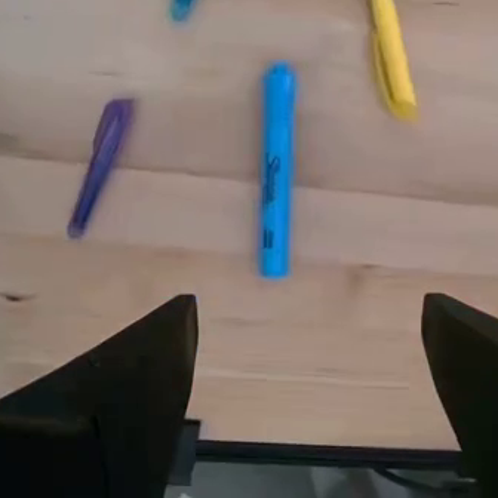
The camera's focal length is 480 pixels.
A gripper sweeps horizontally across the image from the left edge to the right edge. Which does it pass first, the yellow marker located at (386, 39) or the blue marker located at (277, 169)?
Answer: The blue marker.
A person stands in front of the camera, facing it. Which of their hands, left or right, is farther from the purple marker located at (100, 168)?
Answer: Left.
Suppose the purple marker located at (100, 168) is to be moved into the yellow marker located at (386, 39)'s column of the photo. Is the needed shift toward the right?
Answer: Yes.
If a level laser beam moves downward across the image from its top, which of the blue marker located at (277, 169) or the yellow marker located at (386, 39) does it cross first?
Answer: The yellow marker.
